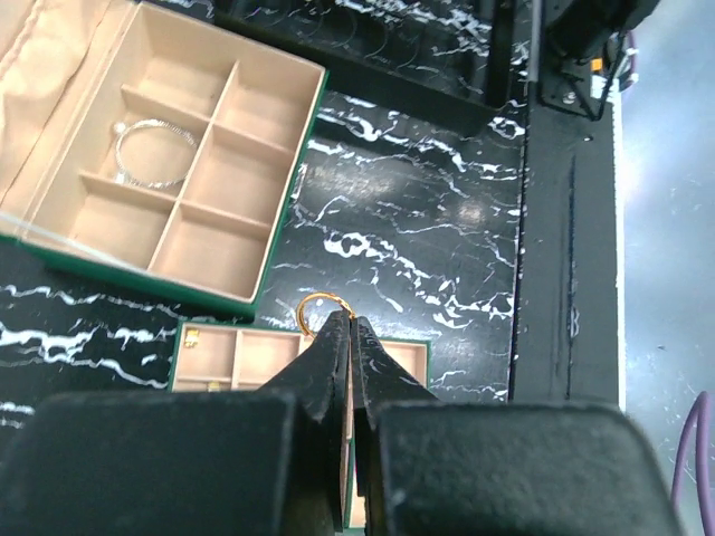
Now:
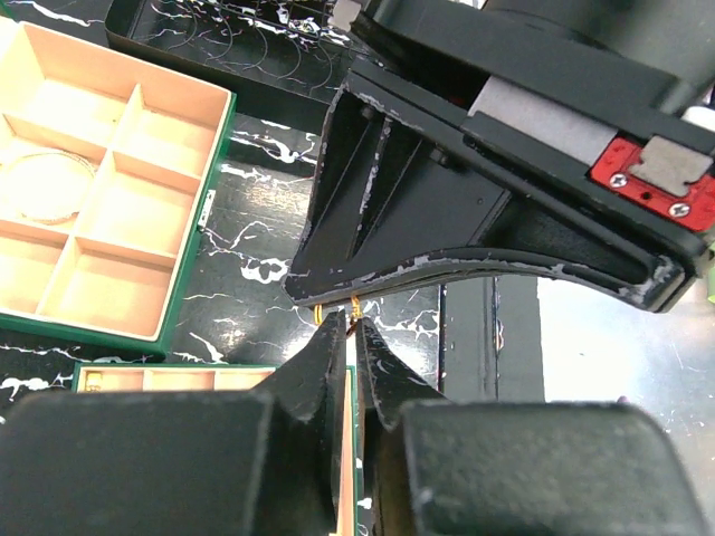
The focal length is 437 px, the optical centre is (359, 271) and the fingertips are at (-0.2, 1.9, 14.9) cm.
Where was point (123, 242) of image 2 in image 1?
[222, 211]
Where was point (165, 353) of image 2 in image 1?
[254, 316]
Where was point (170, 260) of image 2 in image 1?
[264, 229]
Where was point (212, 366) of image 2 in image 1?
[297, 332]
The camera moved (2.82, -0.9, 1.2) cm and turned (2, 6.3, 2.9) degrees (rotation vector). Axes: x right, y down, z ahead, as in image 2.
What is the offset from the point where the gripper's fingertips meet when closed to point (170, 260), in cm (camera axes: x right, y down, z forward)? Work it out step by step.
Same point in image 1: (264, 229)
Lens distortion: small
Corrected for the turn = (264, 229) rotated by (-2, -6.3, -2.9) degrees = (211, 250)
Shift in x = 211 - 170 = 41 px
Pixels from centre = 211 - 359 = -148 px
Depth = (focal length * move right - pixels from centre * move ahead) / shift = (437 * 2.82 - (-148) * 1.2) / 41 = (1232.34 - (-177.6)) / 41 = 1409.94 / 41 = 34.4 cm
Right of the camera = (x - centre x) * depth / focal length = (170 - 359) * 34.4 / 437 = -14.9 cm
Down from the camera = (y - centre y) * depth / focal length = (260 - 271) * 34.4 / 437 = -0.9 cm
From the fingertips = (right, down, depth) - fingertips = (-14.9, -0.9, 34.4) - (-0.2, 1.9, 14.9) = (-14.7, -2.8, 19.5) cm
If I closed now, would that point be between the fingertips? no
